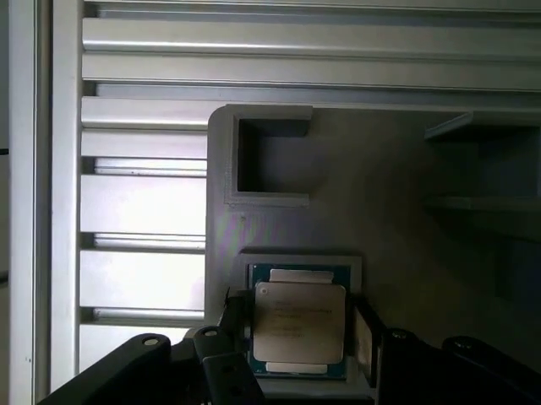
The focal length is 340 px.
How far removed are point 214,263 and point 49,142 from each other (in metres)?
0.109

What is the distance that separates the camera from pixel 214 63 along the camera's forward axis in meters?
0.170

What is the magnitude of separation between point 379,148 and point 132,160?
0.413ft

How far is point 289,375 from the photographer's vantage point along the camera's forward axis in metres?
0.158

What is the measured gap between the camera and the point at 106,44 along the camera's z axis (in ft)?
0.556

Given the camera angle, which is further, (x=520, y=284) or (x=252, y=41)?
(x=252, y=41)

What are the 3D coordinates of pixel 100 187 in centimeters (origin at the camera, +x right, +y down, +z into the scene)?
(-8.9, -1.0, 17.2)

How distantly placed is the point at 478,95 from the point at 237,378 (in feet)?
0.577

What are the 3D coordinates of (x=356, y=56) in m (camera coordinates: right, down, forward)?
(0.044, -0.078, 0.171)

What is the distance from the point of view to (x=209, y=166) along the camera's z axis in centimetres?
16.6

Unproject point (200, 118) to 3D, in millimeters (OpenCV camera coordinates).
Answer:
(-36, -45, 171)

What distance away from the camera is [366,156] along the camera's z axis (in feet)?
0.537

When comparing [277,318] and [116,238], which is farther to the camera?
[116,238]

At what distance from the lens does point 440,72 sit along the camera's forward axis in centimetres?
16.9

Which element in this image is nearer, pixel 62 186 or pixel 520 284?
pixel 520 284

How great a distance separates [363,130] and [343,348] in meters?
0.105

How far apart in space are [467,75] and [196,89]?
13.9 cm

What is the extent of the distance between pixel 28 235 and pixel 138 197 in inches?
2.40

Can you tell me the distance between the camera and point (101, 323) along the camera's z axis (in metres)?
0.176

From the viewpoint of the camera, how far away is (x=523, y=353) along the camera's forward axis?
0.167m

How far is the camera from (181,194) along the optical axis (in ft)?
0.566
